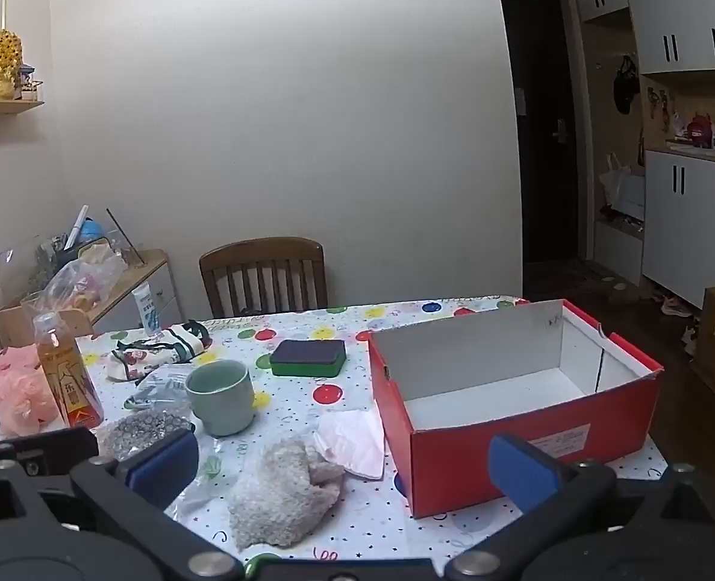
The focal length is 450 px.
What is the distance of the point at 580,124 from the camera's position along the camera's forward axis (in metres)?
2.725

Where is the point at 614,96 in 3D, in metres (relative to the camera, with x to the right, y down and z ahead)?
(1.774, -1.384, 2.546)

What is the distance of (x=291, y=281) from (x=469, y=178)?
2.246 ft

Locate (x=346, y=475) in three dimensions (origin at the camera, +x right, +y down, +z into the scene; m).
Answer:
(-0.011, 0.190, 0.436)

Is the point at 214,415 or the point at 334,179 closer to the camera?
the point at 214,415

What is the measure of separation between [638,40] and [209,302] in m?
2.586

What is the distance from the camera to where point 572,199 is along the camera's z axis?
116.24 inches

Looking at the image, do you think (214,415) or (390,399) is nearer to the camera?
(390,399)

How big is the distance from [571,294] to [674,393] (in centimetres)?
112.6

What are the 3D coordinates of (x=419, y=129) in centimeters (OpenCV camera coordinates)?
(20.0, -52.3, 138.0)

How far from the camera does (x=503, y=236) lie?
1503 mm

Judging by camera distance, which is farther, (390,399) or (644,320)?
(644,320)

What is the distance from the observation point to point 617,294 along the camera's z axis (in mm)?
2368

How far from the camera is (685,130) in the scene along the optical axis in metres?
1.962

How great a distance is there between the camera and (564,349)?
55.8 cm

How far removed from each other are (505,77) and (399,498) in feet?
4.521

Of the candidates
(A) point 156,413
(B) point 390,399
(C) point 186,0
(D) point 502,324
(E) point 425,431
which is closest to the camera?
(E) point 425,431

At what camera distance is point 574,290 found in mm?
2612

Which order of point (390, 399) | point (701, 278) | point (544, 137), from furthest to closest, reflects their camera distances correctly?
point (544, 137) > point (701, 278) > point (390, 399)

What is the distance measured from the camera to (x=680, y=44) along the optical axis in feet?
5.056

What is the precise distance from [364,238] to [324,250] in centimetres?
14.0

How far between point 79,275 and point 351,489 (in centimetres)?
98.2

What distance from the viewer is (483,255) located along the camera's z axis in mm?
1522
